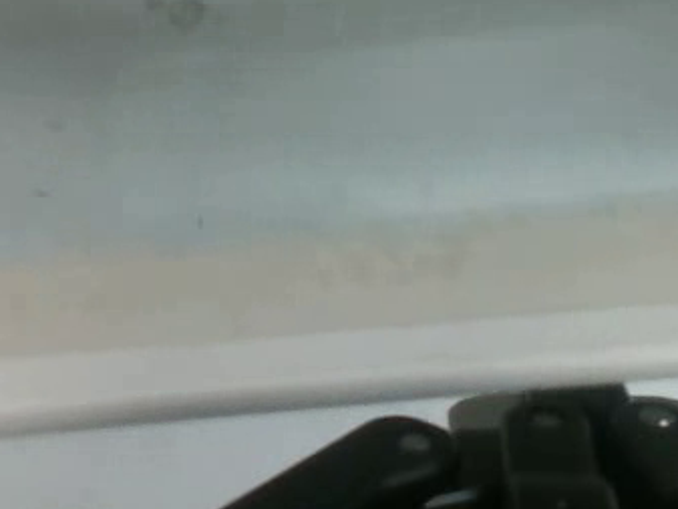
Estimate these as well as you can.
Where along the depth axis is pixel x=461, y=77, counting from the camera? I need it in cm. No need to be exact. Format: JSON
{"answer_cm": 36}
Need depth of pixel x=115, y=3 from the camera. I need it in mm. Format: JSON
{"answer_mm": 373}
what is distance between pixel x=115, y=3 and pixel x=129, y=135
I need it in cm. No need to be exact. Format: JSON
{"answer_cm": 5}
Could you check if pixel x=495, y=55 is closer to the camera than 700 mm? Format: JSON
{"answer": true}
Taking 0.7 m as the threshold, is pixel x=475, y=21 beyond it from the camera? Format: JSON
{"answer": false}
